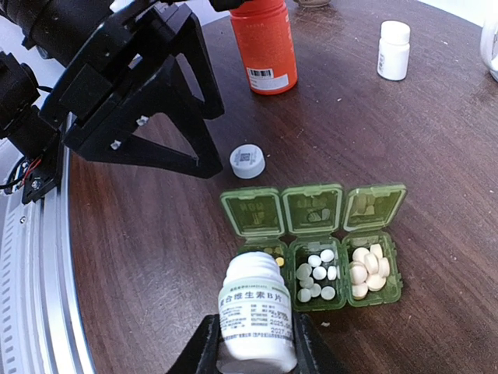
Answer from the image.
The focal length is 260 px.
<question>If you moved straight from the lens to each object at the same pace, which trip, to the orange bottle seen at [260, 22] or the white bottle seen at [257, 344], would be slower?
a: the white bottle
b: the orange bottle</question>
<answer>b</answer>
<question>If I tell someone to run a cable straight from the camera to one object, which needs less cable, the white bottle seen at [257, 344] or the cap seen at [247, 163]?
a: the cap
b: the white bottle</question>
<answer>b</answer>
